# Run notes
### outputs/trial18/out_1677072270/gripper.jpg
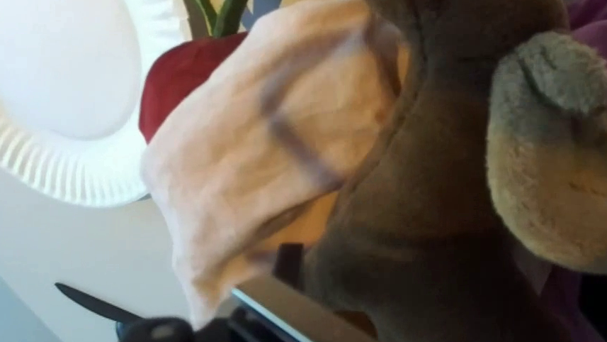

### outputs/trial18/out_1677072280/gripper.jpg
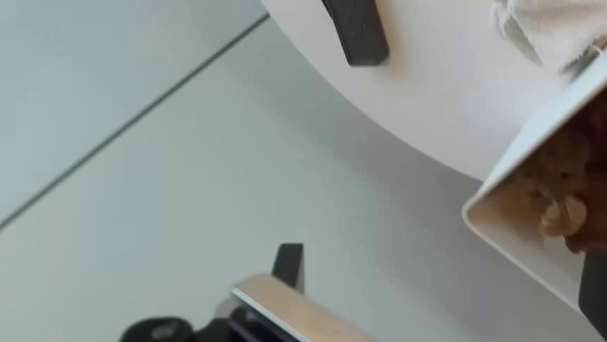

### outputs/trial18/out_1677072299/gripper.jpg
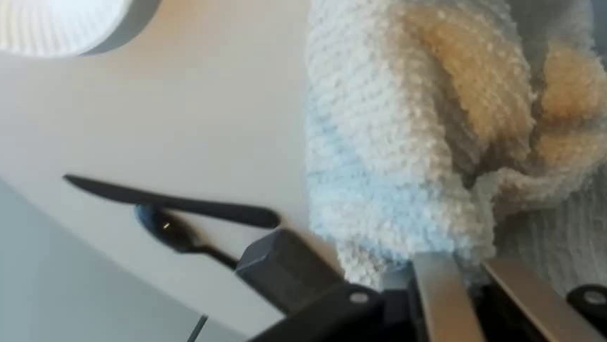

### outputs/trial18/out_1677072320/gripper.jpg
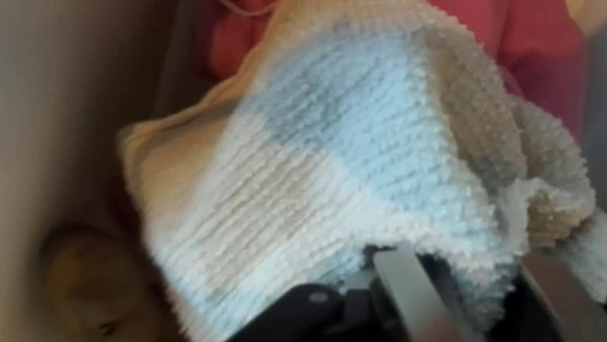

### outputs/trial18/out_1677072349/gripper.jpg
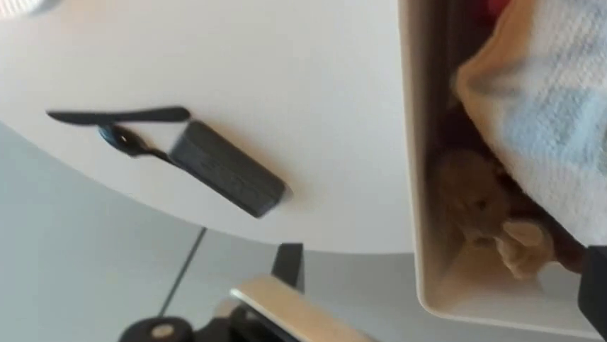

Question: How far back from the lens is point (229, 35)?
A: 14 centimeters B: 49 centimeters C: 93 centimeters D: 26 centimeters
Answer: B

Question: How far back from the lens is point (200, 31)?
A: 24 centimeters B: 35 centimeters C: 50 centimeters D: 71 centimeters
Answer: C

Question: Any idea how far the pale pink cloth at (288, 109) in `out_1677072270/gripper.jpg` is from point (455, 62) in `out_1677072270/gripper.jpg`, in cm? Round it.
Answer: 7 centimeters.

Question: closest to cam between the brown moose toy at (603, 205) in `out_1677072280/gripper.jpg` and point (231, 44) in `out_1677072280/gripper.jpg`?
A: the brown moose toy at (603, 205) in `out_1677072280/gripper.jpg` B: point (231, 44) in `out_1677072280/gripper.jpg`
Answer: A

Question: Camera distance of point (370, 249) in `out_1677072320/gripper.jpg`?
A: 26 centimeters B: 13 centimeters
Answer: B

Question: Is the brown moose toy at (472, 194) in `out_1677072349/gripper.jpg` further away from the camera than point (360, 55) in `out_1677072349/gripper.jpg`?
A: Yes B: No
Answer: B

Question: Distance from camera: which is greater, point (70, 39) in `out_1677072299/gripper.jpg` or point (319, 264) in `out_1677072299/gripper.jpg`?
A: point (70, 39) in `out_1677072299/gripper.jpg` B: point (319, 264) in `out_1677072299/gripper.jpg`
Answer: B

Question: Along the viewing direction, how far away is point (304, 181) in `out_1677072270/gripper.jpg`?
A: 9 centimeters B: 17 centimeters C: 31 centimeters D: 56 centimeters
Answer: B

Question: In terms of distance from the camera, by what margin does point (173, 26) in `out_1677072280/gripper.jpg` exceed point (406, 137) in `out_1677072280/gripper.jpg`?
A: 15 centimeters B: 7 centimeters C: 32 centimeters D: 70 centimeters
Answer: C

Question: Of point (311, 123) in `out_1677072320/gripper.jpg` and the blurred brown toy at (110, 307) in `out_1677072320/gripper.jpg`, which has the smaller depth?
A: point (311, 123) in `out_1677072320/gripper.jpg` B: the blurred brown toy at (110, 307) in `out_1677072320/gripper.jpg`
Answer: A

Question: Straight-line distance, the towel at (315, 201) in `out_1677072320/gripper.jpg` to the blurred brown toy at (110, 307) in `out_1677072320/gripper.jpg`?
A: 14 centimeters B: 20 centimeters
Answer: A

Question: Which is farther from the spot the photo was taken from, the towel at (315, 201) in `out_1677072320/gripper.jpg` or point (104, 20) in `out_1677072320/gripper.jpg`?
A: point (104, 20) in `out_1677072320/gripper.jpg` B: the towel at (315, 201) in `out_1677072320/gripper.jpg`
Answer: A

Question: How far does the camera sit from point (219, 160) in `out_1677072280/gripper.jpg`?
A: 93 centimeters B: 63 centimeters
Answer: A

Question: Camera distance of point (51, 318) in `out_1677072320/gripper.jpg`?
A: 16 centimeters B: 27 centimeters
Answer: B

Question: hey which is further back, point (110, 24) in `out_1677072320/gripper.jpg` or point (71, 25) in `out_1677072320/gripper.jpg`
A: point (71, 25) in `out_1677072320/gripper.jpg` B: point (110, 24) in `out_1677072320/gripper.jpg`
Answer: B

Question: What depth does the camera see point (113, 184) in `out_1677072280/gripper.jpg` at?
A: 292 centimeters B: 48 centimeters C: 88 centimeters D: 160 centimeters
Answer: C

